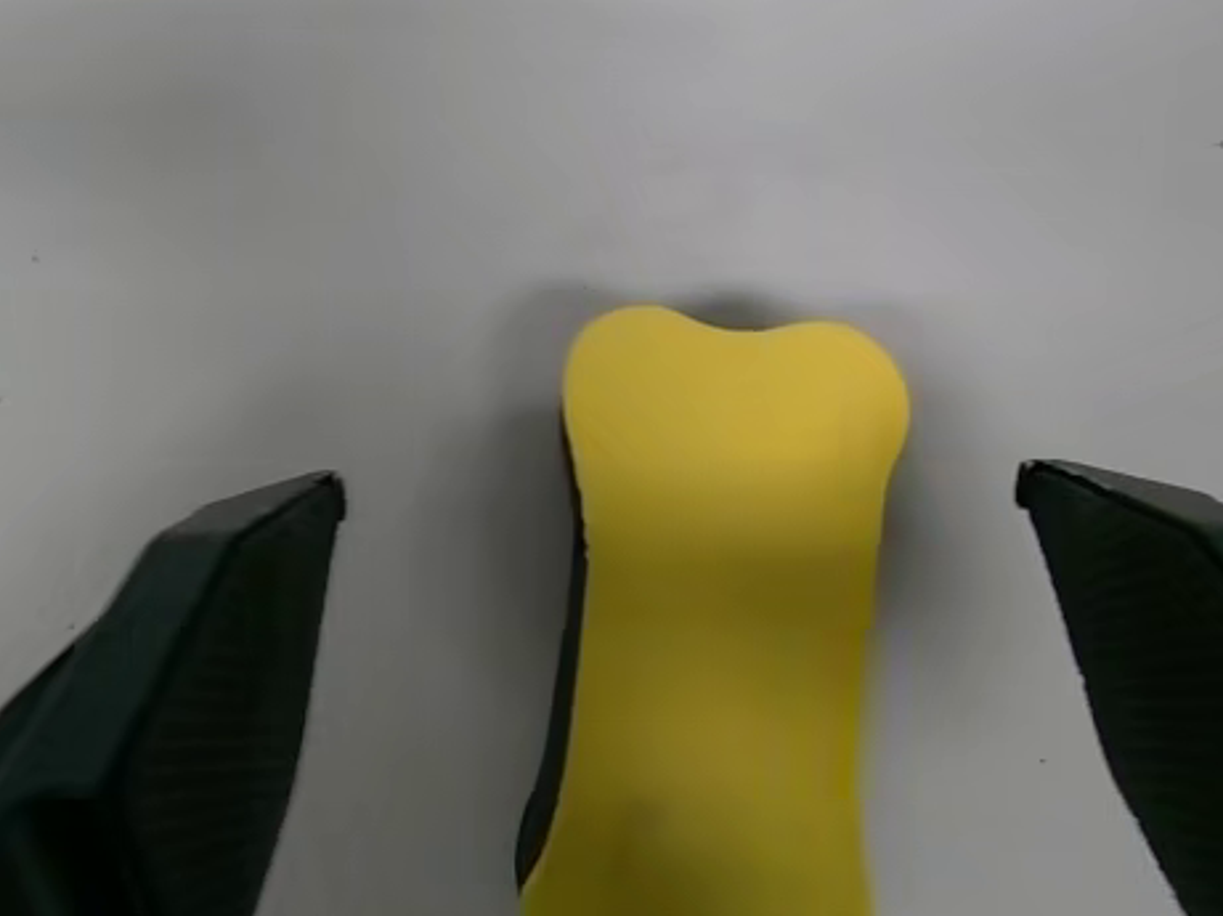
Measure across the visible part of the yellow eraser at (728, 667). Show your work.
Real size: about 3.2 cm
Edge pixels: (578, 654), (866, 680)
Size in the image = sqrt((866 - 578)^2 + (680 - 654)^2) = 289 px
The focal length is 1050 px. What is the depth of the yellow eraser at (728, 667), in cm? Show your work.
Distance from the camera = focal length * real size / size in the image = 1050 * 3.2 / 289 = 11.6 cm
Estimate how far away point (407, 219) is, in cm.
14.8
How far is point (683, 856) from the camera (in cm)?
11.1
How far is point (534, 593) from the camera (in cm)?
13.5
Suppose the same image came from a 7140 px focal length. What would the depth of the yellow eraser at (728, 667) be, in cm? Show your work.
Distance from the camera = focal length * real size / size in the image = 7140 * 3.2 / 289 = 79.1 cm
